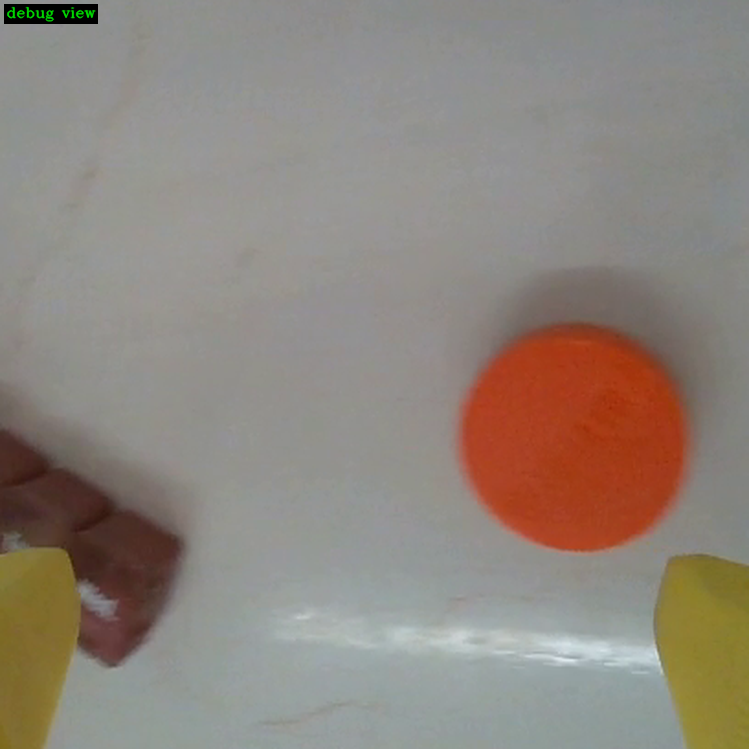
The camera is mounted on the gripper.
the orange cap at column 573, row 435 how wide about 4.9 centimetres
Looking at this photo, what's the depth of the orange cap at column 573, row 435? about 15.9 centimetres
